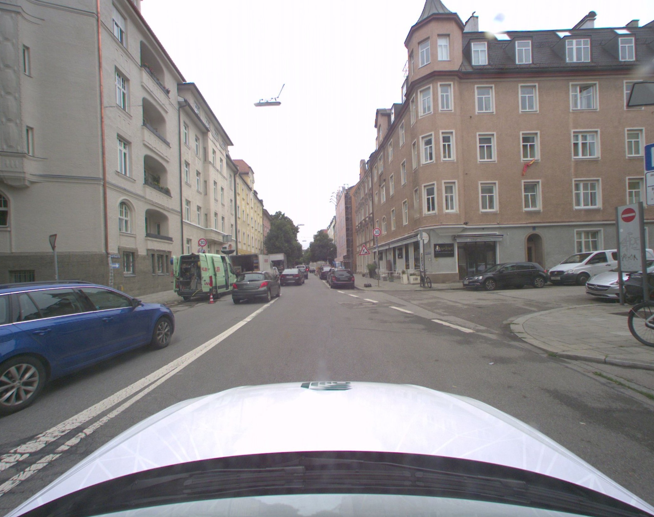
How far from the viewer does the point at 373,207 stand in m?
39.0

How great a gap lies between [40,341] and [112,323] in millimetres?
1139

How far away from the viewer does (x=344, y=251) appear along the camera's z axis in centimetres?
6141

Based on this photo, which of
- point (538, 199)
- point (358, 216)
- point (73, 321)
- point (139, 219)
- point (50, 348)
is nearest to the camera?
point (50, 348)

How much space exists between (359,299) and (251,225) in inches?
1872

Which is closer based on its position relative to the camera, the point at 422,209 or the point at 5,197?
the point at 5,197

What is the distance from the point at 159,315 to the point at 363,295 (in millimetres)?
11361

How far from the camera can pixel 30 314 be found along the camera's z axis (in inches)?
149

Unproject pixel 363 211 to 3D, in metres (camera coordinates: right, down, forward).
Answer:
(5.47, -6.92, 46.22)

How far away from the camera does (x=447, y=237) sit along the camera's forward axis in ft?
68.5

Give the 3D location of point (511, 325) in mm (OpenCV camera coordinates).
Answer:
(4618, 1650, 7644)

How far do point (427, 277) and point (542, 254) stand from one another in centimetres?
936

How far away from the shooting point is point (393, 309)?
10.4m

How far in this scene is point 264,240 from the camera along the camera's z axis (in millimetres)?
74874

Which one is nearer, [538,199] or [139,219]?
[139,219]

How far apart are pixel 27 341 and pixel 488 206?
23.4m

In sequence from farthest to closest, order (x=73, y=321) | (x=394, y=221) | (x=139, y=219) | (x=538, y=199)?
(x=394, y=221) > (x=538, y=199) > (x=139, y=219) > (x=73, y=321)

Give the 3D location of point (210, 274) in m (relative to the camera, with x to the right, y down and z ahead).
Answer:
(-6.30, 0.85, 16.23)

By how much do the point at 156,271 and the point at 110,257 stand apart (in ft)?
16.2

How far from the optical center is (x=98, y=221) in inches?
636

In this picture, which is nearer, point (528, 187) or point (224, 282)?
point (224, 282)

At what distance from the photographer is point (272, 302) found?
14.1m

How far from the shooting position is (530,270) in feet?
52.5
